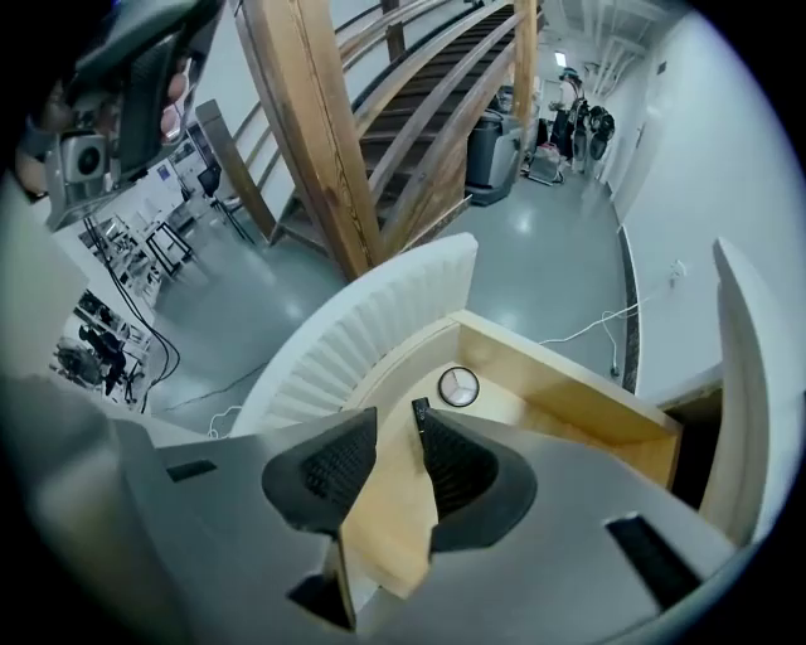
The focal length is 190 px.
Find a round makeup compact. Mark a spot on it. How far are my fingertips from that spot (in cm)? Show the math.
Where the fingertips would meet: at (390, 407), depth ≈ 10.7 cm
Round makeup compact: at (456, 387), depth ≈ 21.8 cm
Forward = object depth - fingertip depth = 21.8 - 10.7 = 11.1 cm
Right of the fingertips ≈ 7.2 cm
Down from the fingertips ≈ 3.1 cm
Distance = sqrt(forward^2 + right^2 + down^2) = sqrt(11.1^2 + 7.2^2 + 3.1^2) = 13.6 cm
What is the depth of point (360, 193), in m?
0.49
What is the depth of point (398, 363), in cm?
16.1
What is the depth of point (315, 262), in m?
1.22
